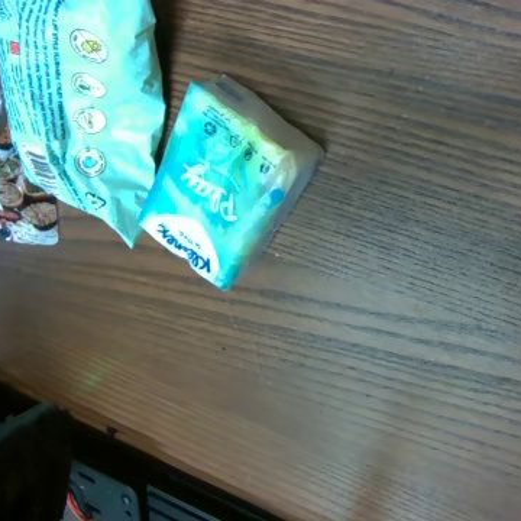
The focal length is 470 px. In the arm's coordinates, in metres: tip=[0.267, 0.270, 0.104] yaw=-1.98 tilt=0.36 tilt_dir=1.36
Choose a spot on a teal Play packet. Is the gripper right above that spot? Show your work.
Teal Play packet: pixel (240, 161)
Going straight down, the gripper lands at: (413, 220)
Offset right in the picture ≈ -0.061 m
Offset up in the picture ≈ 0.025 m
Picture right, in the arm's axes = (cos(yaw), sin(yaw)) = (cos(-1.98), sin(-1.98)) = (-0.398, -0.917)
Picture up, in the arm's axes = (-sin(yaw), cos(yaw)) = (0.917, -0.398)
Move = offset right × picture right + offset up × picture up = -0.061 × (-0.398, -0.917) + 0.025 × (0.917, -0.398) = (0.047, 0.046) m
Goal = tip + move = (0.267, 0.270) + (0.047, 0.046) = (0.314, 0.316) m
Length of the move = √(0.047² + 0.046²) = 0.066 m
Lined up (within 0.02 m)? 0.066 ≥ 0.02, so no
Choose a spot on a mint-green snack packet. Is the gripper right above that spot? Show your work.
Mint-green snack packet: pixel (74, 44)
Going straight down, the gripper lands at: (413, 220)
Offset right in the picture ≈ -0.119 m
Offset up in the picture ≈ 0.064 m
Picture right, in the arm's axes = (cos(yaw), sin(yaw)) = (cos(-1.98), sin(-1.98)) = (-0.398, -0.917)
Picture up, in the arm's axes = (-sin(yaw), cos(yaw)) = (0.917, -0.398)
Move = offset right × picture right + offset up × picture up = -0.119 × (-0.398, -0.917) + 0.064 × (0.917, -0.398) = (0.106, 0.084) m
Goal = tip + move = (0.267, 0.270) + (0.106, 0.084) = (0.373, 0.354) m
Length of the move = √(0.106² + 0.084²) = 0.135 m
Lined up (within 0.02 m)? 0.135 ≥ 0.02, so no
